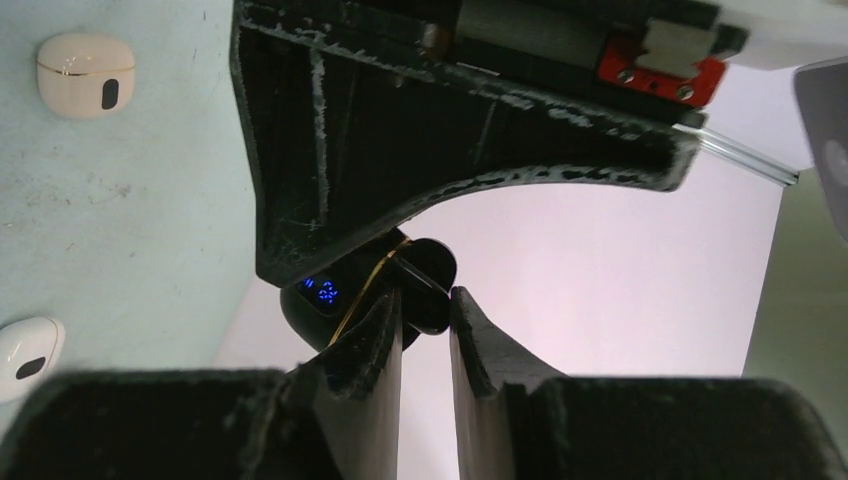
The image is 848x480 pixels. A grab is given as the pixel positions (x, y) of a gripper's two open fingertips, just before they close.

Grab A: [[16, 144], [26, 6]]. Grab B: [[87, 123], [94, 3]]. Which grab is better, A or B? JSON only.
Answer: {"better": "B", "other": "slips"}

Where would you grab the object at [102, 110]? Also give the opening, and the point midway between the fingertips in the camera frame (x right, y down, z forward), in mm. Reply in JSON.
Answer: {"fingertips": [[71, 8], [79, 121]], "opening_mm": 64, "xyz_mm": [-199, -97, 240]}

